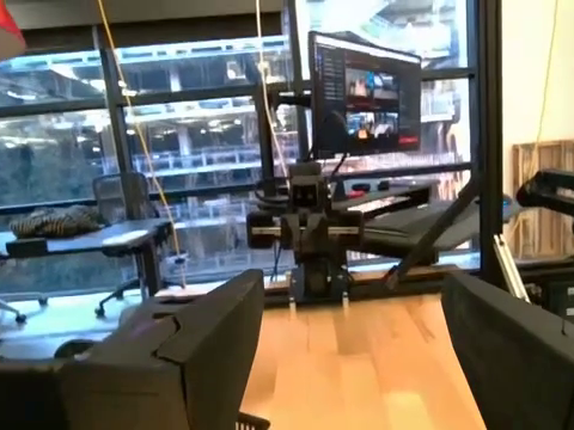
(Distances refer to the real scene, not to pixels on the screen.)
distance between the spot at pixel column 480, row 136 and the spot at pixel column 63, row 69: 4.0 m
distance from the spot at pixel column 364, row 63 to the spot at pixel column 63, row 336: 2.8 m
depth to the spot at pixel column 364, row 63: 1.3 m
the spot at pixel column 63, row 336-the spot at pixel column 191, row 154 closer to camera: The spot at pixel column 63, row 336
